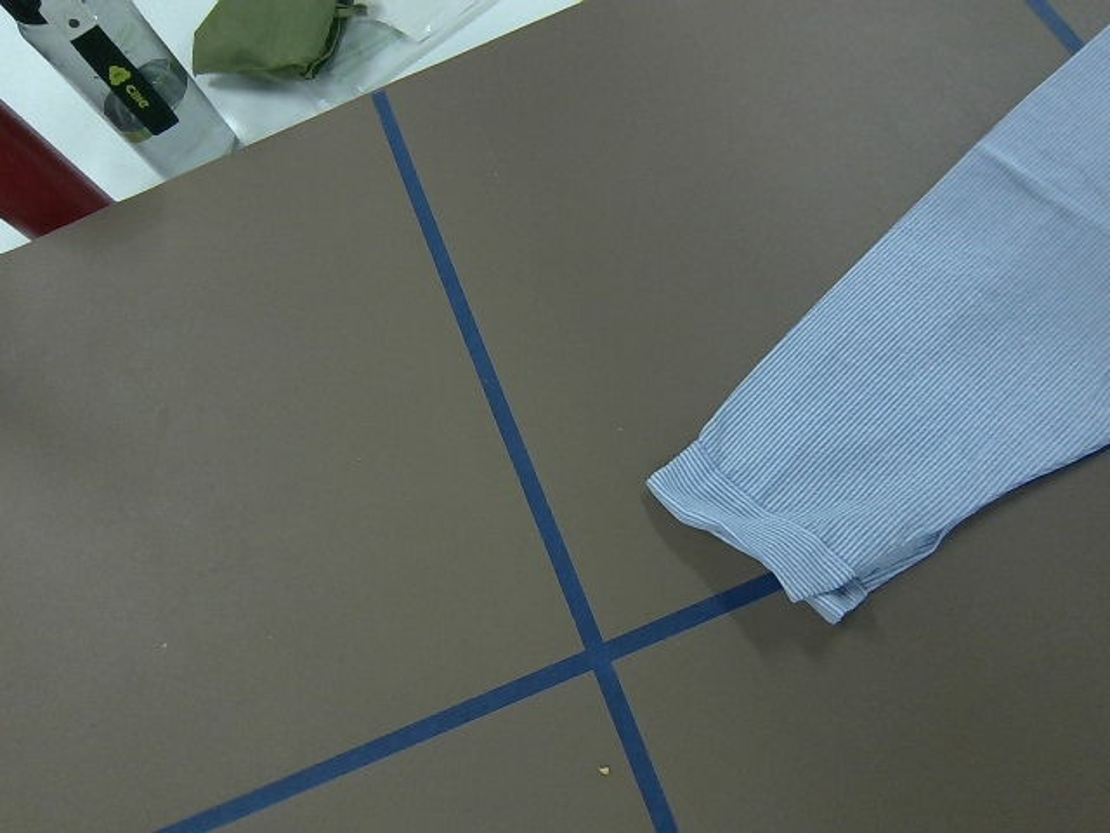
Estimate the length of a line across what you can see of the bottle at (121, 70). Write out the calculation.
Actual span ≈ 6.3 cm
Endpoints: (90, 102), (156, 35)
Span in pixels = sqrt((156 - 90)^2 + (102 - 35)^2) = 94 px
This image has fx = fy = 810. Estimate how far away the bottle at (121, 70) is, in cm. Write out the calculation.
Distance from the camera = focal length * actual span / span in pixels = 810 * 6.3 / 94 = 54.3 cm
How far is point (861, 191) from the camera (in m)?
0.47
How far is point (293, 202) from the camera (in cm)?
52.6
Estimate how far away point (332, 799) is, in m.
0.40
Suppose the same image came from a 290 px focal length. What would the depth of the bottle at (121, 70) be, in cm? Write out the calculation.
Distance from the camera = focal length * actual span / span in pixels = 290 * 6.3 / 94 = 19.4 cm
